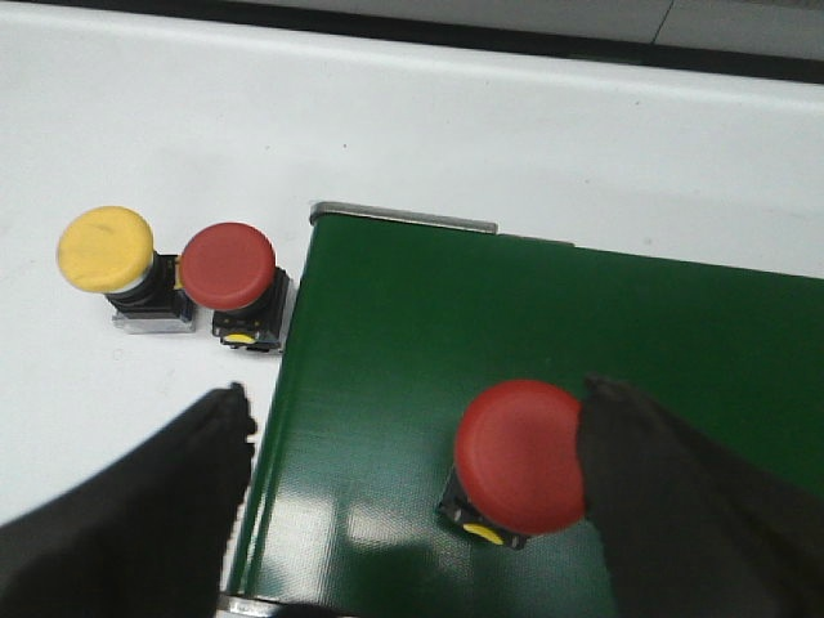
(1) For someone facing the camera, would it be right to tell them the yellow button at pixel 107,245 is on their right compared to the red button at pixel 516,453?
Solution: yes
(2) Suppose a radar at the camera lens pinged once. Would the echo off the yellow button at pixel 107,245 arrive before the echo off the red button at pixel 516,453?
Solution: no
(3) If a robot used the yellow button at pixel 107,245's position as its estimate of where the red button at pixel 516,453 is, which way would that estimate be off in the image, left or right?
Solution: left
